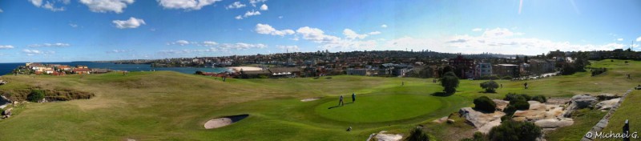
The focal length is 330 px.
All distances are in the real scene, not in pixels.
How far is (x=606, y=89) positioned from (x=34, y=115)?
2125 inches

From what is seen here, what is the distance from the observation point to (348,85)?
2808 inches

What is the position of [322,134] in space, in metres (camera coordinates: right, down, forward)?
(0.12, 3.93, 19.84)

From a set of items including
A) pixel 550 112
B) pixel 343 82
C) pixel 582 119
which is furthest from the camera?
pixel 343 82

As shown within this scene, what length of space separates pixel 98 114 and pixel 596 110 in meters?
35.4

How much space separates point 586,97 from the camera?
2005 centimetres

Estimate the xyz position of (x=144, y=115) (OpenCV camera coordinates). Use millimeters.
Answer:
(-16378, 4216, 30312)

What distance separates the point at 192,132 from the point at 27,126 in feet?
33.9

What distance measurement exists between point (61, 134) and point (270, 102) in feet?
65.2

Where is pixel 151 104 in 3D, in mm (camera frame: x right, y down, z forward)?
(-18719, 3779, 36125)

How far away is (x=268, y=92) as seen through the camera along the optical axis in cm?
5269

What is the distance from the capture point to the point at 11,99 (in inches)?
1284

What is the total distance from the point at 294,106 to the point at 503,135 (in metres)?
21.7

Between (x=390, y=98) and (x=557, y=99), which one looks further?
(x=390, y=98)

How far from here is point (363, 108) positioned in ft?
96.0

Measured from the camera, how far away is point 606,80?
1821 inches

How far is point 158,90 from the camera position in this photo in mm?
44812

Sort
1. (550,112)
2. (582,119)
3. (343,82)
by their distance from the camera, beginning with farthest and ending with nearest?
1. (343,82)
2. (550,112)
3. (582,119)

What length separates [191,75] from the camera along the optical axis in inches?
2469

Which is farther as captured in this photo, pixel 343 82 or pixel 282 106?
pixel 343 82

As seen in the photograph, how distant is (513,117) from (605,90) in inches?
894

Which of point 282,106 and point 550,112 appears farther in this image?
point 282,106

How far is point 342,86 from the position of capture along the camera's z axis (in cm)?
6844
